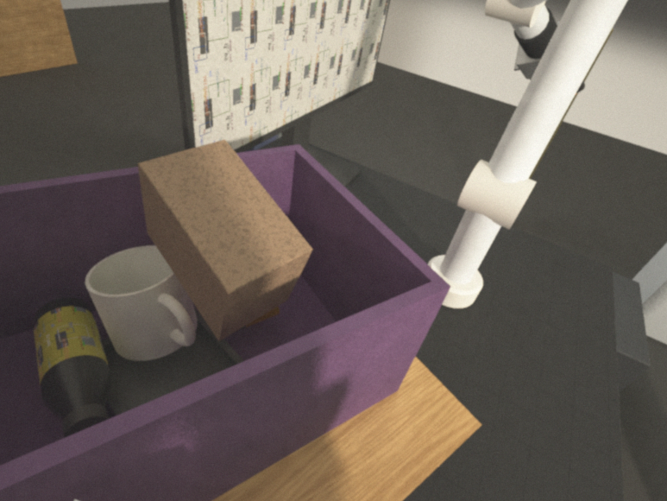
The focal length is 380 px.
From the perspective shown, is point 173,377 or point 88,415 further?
point 173,377

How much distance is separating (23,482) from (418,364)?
1.228ft

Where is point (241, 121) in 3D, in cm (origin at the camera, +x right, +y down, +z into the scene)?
(-12.1, -16.9, 50.6)

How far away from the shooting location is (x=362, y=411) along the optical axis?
0.403 meters

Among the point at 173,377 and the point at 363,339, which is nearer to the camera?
the point at 363,339

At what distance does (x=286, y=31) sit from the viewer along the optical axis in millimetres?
510

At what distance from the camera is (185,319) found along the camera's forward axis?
0.341 metres

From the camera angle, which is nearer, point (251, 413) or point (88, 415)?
point (251, 413)

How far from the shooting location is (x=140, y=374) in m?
0.391

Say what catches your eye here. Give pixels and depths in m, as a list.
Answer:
- mug [144,310]: 0.348 m
- monitor [272,65]: 0.513 m
- box [221,234]: 0.286 m

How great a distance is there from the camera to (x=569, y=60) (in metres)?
0.377

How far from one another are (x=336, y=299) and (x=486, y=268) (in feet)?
0.944

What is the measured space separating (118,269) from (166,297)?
90 millimetres

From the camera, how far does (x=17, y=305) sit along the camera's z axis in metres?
0.388

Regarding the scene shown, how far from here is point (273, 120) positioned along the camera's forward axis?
1.876 ft

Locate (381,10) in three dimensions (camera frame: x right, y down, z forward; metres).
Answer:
(0.093, -0.457, 0.736)

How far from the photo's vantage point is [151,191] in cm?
30.1

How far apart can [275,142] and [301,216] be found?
0.402 meters
